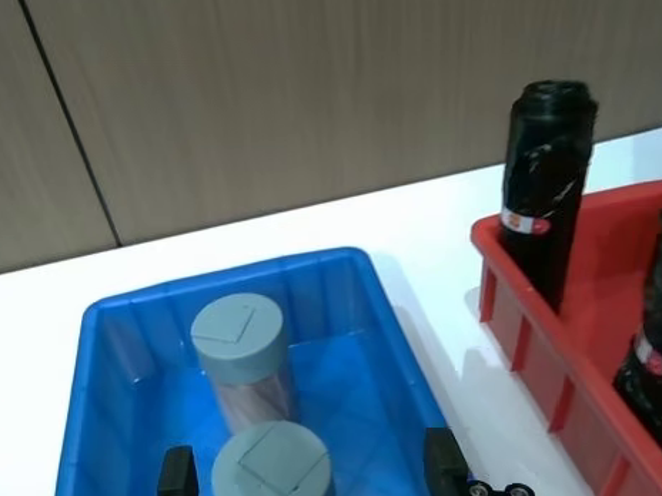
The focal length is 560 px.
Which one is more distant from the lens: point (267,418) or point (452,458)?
Point (267,418)
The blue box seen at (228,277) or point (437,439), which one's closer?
Point (437,439)
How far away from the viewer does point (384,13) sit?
45.1 cm
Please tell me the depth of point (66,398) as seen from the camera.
36.3 cm
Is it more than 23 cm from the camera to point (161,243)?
Yes
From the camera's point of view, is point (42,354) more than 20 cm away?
Yes
